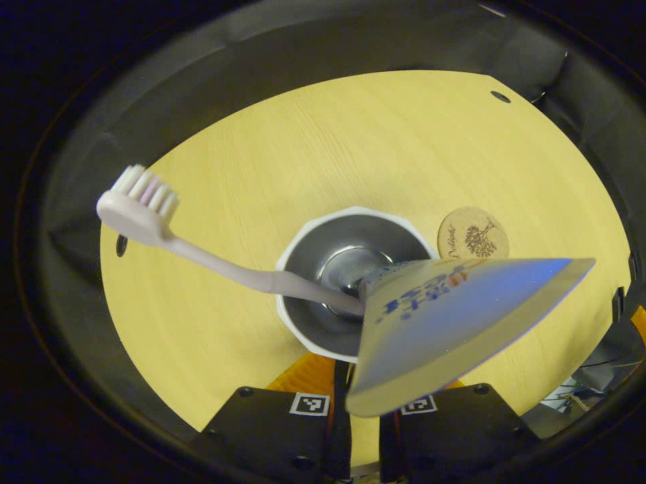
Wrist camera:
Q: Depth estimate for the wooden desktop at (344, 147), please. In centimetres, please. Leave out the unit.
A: 26.6
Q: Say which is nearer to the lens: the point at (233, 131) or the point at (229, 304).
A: point at (229, 304)
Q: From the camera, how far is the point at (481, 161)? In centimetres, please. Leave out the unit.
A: 23.1
